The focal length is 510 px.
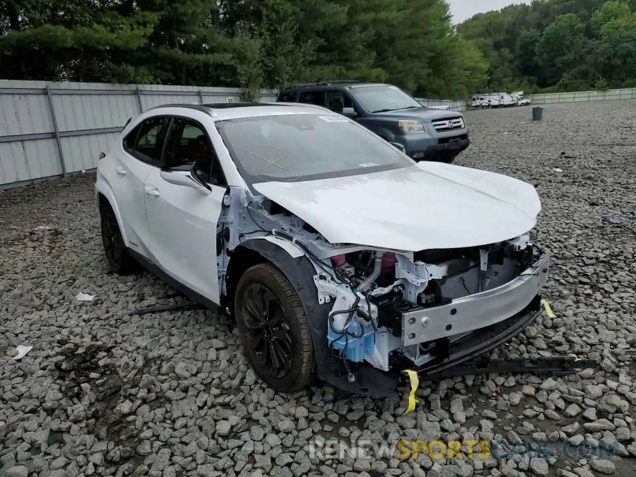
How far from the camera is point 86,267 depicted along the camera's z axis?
5684mm

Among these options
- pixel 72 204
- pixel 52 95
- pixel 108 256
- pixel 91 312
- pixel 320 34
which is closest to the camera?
pixel 91 312

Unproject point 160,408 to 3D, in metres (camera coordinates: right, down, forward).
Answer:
(-0.97, 1.05, 3.17)

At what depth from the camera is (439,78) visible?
36.8 m

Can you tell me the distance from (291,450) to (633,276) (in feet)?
12.2

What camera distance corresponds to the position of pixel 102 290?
500 cm

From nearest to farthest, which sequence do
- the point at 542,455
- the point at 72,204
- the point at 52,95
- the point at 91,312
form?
1. the point at 542,455
2. the point at 91,312
3. the point at 72,204
4. the point at 52,95

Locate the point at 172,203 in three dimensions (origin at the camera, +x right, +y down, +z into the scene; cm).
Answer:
(-109, -26, 387)

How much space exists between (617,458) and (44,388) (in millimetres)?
3431

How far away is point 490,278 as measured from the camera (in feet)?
10.5

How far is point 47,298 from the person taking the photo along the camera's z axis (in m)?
4.93

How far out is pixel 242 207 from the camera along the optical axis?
11.1ft

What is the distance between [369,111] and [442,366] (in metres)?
8.20

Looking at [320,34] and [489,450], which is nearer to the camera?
[489,450]

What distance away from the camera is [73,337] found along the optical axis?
13.5ft

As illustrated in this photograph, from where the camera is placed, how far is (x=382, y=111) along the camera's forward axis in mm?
10422

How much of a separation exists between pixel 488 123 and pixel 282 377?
921 inches

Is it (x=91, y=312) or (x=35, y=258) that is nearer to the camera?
(x=91, y=312)

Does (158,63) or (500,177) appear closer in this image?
(500,177)

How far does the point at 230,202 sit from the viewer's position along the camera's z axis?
11.1ft

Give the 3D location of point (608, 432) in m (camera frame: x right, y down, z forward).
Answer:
(1.55, 1.04, 2.76)

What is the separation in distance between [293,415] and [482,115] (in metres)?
33.8

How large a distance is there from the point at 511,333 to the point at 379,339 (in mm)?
952
